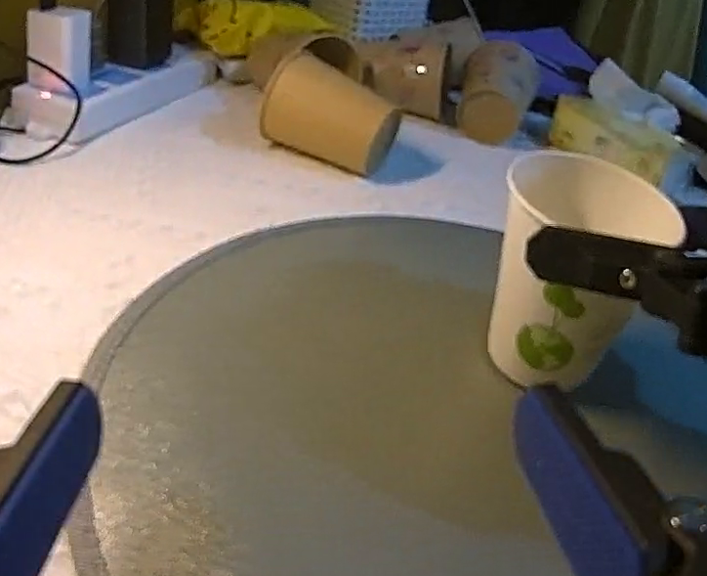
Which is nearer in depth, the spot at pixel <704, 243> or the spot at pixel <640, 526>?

spot at pixel <640, 526>

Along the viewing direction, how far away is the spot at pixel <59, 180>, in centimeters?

32.3

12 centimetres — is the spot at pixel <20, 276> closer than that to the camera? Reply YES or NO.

NO

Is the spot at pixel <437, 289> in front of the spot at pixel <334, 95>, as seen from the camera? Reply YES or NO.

YES

